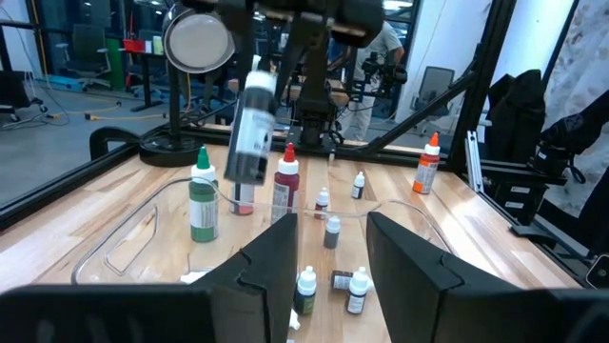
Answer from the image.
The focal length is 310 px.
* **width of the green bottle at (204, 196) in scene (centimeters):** 3.2
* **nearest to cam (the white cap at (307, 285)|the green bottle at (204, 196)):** white cap
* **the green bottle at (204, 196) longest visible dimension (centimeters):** 12.3
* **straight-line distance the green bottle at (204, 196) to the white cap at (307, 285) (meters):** 0.166
